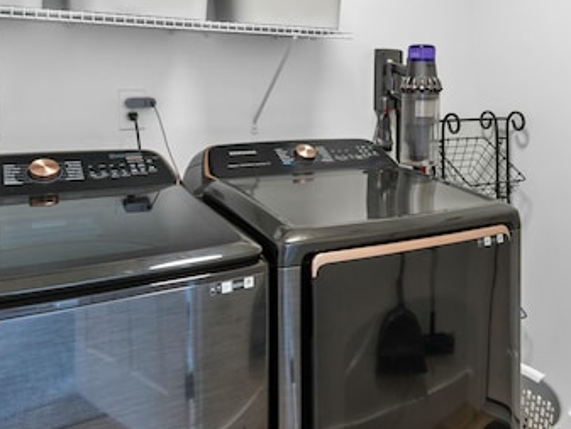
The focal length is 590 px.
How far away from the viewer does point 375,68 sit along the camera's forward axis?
7.11 ft

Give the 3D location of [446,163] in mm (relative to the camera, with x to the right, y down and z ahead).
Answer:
(693, -219, 2483)

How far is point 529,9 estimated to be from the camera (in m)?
2.25

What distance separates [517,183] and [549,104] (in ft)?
1.19

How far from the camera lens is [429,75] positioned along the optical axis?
1.76m

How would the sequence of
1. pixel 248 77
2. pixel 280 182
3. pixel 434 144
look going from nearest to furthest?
pixel 280 182 < pixel 248 77 < pixel 434 144

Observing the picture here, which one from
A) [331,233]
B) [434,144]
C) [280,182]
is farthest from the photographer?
[434,144]

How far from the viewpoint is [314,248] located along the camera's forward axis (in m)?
1.21

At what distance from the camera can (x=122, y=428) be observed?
104 cm

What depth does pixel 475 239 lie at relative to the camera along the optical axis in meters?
1.38

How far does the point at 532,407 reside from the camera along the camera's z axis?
1.93 m

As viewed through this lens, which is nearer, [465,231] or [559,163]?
[465,231]

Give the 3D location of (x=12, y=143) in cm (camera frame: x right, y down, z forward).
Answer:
(-78, -21, 176)

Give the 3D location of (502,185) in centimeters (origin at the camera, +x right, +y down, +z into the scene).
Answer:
(91, -12, 243)

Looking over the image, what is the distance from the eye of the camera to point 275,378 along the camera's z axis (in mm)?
1224

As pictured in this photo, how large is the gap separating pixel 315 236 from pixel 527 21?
5.30ft

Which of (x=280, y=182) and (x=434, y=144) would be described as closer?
(x=280, y=182)

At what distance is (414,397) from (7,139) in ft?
4.31

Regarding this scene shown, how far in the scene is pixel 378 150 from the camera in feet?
6.53

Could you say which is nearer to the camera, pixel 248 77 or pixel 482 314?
pixel 482 314

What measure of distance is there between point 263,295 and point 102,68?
1049mm

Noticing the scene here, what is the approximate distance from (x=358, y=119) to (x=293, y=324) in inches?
49.8

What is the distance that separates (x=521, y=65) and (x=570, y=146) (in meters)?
0.41
